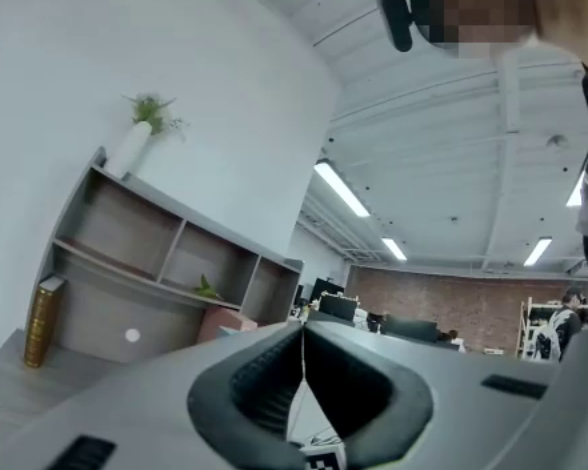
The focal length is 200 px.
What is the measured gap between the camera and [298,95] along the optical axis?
1.076m

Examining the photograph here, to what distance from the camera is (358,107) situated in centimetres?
165.4

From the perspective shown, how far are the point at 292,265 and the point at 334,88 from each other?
4.665ft

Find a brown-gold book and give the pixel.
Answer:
(42, 324)

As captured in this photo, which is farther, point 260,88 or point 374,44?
point 374,44

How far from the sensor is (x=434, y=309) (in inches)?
158.50

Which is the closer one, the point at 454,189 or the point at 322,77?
the point at 322,77

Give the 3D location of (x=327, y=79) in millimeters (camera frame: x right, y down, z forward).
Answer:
(254, -1219, 1296)

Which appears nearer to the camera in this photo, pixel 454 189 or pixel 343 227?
pixel 454 189

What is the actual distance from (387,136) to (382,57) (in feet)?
2.751

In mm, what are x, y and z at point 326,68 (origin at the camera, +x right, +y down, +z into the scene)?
(248, -1327, 1286)

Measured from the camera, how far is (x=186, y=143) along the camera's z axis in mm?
667

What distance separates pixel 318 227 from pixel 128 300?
422.7 cm

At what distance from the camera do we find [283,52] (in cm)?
96.9

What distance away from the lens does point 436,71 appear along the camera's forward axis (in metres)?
1.043

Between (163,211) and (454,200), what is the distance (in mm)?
3170

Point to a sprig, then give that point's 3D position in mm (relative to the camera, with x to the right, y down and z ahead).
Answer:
(150, 111), at (-457, -381, 487)

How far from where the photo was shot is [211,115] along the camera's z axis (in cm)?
72.4

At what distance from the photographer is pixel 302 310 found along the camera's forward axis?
10.907 feet
